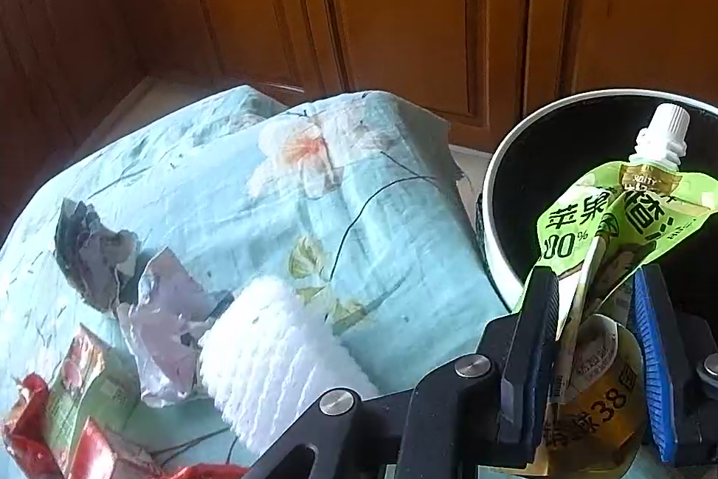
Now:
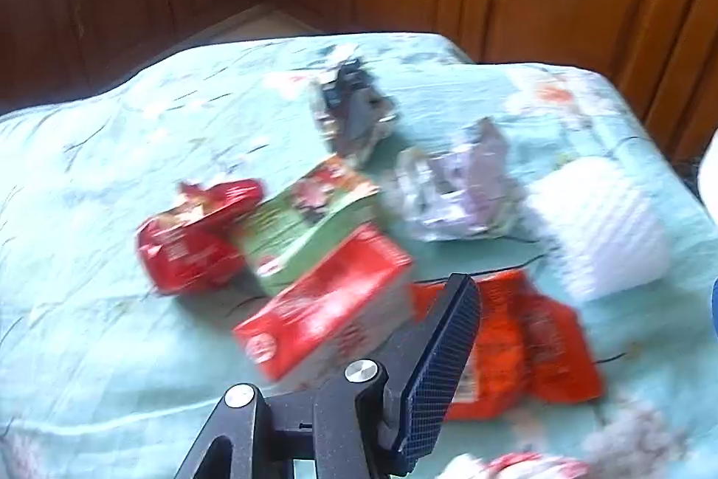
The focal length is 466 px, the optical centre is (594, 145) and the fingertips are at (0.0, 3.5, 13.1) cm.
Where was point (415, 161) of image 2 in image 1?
[127, 320]
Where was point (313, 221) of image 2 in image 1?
[77, 406]
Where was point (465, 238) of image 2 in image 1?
[186, 400]
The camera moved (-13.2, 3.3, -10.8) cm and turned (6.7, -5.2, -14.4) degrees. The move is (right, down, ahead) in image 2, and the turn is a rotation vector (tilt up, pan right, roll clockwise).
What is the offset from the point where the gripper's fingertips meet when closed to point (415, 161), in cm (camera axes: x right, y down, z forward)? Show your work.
Same point in image 1: (127, 320)
Lens distortion: too large to triangulate
Estimated depth ≈ 25.4 cm
Right of the camera ≈ -10.3 cm
Down from the camera ≈ 0.9 cm
From the fingertips = (right, down, depth) - fingertips = (-10.3, 0.9, 25.4) - (0.0, 3.5, 13.1) = (-10.3, -2.6, 12.3) cm
Would closing now pinch that exact spot? no
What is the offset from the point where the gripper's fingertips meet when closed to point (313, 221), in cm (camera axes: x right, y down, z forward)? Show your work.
Same point in image 1: (77, 406)
Lens distortion: too large to triangulate
Estimated depth ≈ 18.7 cm
Right of the camera ≈ -13.1 cm
Down from the camera ≈ 3.6 cm
From the fingertips = (right, down, depth) - fingertips = (-13.1, 3.6, 18.7) - (0.0, 3.5, 13.1) = (-13.1, 0.1, 5.6) cm
Would closing now pinch that exact spot? no
